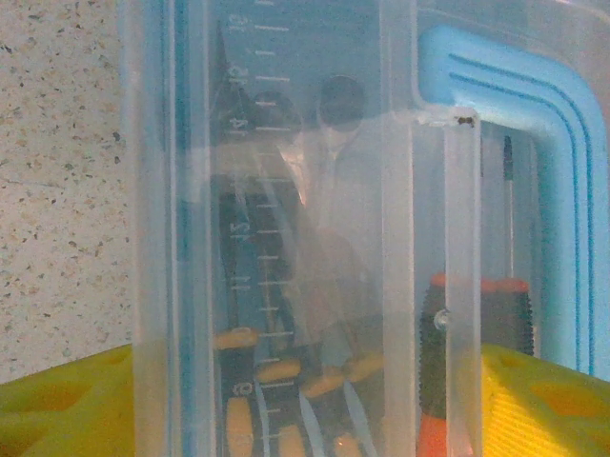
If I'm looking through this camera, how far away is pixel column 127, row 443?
7.5 cm
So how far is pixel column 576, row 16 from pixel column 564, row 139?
21.6 cm
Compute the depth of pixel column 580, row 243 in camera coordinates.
9.3 cm
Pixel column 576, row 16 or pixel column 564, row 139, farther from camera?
pixel column 576, row 16
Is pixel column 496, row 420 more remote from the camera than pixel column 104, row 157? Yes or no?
no
